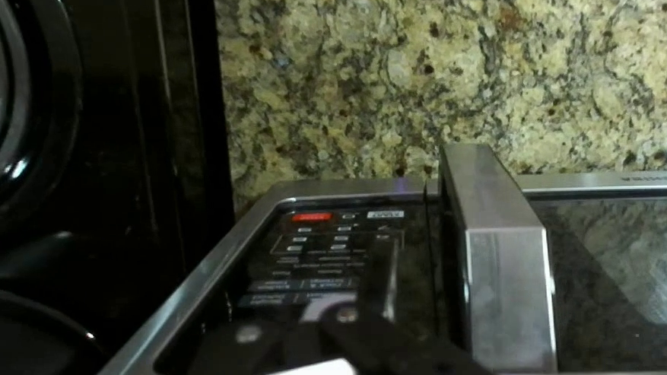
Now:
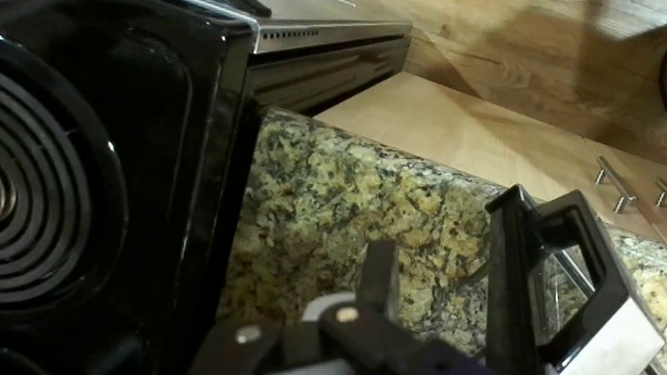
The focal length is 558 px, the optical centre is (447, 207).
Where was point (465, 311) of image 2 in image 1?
[527, 61]
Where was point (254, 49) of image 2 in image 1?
out of view
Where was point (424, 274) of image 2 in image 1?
[464, 27]
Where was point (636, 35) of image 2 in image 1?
out of view
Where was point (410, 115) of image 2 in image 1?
out of view
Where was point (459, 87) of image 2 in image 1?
hidden
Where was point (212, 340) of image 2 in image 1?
on the gripper
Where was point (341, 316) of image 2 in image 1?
on the gripper
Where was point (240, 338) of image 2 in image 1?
on the gripper
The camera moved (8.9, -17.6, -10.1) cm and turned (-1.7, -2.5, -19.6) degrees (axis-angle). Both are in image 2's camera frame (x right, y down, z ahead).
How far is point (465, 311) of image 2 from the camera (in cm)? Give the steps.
In image 1: (527, 61)
Lens distortion: small
Corrected for the turn = (527, 61) rotated by (1.7, 2.5, 19.6) degrees = (600, 82)
Parallax in y = 82 - 311 = -229 px
Pixels from centre = 82 - 207 = -125 px
Depth = (focal length * move down - pixels from centre * move ahead) / parallax = (558 * (-17.6) - (-125) * (-10.1)) / (-229) = (-9820.8 - 1262.5) / (-229) = -11083.3 / (-229) = 48.4 cm
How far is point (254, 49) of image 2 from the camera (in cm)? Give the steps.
In image 1: out of view, so can't triangulate
Estimated depth: about 41.2 cm
